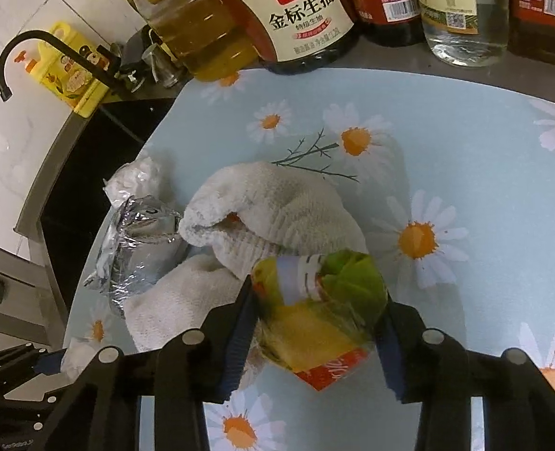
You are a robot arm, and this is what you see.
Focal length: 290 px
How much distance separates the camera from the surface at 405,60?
6.9 in
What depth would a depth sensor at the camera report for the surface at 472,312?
4.2 in
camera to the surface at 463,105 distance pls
5.6 in
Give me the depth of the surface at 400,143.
6.1 in
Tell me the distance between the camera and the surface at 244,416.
5.6 in
